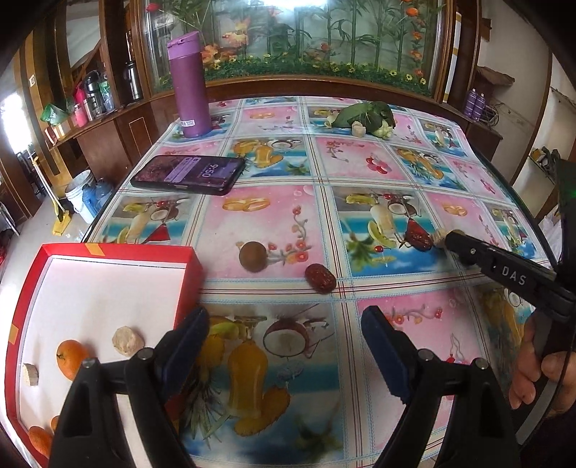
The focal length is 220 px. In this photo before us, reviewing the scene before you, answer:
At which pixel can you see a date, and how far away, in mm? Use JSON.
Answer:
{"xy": [320, 279], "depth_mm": 170}

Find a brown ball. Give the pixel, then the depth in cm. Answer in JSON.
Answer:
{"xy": [253, 256], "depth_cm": 18.0}

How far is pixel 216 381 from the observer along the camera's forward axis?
133mm

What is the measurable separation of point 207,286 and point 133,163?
143.1cm

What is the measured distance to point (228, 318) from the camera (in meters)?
0.16

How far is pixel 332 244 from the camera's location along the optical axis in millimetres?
209

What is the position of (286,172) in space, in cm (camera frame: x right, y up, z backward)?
(0.3, 10.1, -28.3)

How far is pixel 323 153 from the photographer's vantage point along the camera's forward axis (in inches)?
12.49

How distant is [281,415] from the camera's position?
11.8cm

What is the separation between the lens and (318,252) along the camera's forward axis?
0.669 ft

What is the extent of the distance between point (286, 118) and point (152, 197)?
320 mm

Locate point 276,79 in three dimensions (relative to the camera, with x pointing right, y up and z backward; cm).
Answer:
(-4.4, 88.2, -90.9)

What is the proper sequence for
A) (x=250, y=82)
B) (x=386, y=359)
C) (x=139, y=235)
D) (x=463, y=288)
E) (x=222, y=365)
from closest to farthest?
1. (x=386, y=359)
2. (x=222, y=365)
3. (x=463, y=288)
4. (x=139, y=235)
5. (x=250, y=82)

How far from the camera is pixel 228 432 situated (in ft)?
0.35

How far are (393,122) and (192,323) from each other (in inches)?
18.85

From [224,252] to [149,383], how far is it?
158mm

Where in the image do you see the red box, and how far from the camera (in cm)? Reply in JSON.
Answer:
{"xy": [187, 284], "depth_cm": 14.3}

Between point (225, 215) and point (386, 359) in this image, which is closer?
point (386, 359)

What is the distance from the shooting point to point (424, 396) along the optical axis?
4.8 centimetres

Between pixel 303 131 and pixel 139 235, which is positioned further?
pixel 303 131
